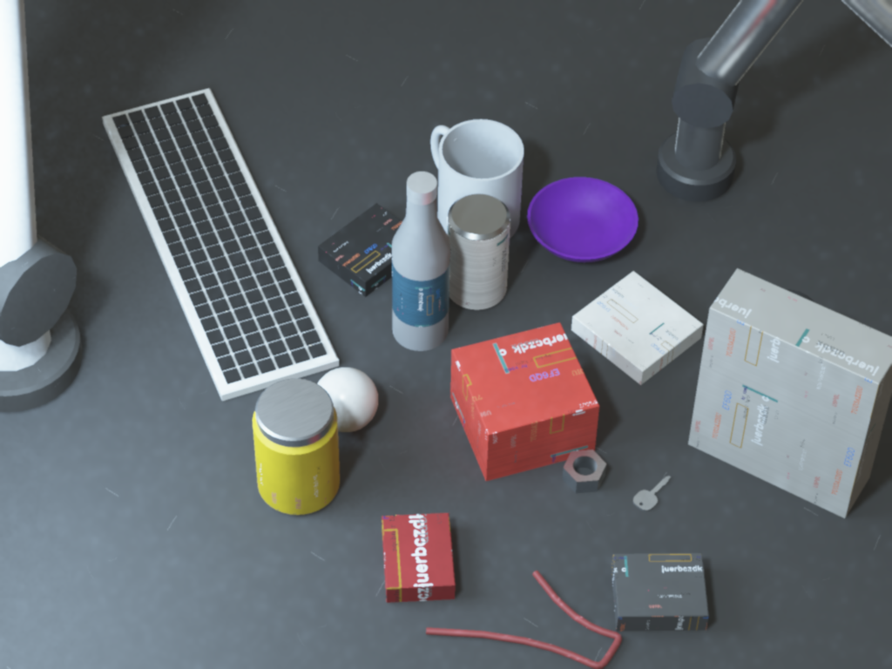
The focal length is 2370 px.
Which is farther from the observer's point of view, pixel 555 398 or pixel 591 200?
pixel 591 200

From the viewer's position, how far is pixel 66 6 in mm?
2852

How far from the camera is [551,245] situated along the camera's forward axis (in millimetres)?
2610

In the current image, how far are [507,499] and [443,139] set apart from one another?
419mm

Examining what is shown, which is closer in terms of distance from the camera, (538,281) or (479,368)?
(479,368)

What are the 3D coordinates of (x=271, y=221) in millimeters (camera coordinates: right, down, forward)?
(-193, -125, 2618)

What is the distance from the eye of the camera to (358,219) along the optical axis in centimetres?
260.5

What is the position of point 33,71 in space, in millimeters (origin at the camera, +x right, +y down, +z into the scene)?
(-485, -309, 2781)

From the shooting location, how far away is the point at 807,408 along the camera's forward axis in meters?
2.30

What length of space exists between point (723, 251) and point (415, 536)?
0.53 metres

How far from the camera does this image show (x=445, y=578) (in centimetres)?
230.8

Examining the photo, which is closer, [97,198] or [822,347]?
[822,347]

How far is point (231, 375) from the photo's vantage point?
8.126 ft

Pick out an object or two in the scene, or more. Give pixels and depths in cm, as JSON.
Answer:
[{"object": "box", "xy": [362, 250], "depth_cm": 257.7}, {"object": "keyboard", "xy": [219, 245], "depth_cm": 259.1}]

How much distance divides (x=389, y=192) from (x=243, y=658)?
62.5 cm

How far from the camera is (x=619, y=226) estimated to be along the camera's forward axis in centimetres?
262.4

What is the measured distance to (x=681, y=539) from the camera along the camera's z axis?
237.4 centimetres

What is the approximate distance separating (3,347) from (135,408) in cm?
15.2
